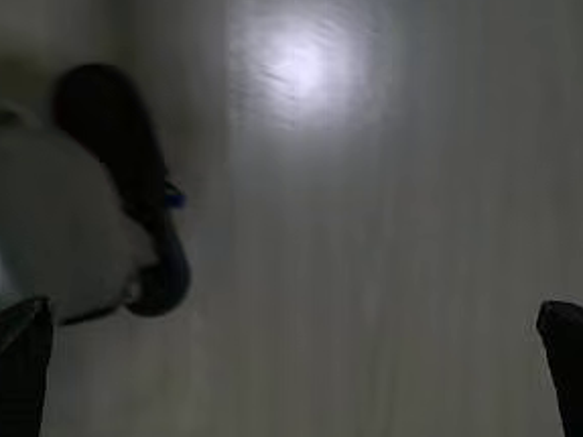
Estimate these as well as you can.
The camera depth at the point at column 108, row 381 is 64.3 cm.
The point at column 405, row 196 has a depth from the camera of 63.0 cm.
The camera depth at the point at column 254, row 51 is 59.3 cm.
The point at column 216, row 72 is at a depth of 59.3 cm.
Seen from the camera, the point at column 569, row 5 lies at a depth of 60.2 cm.
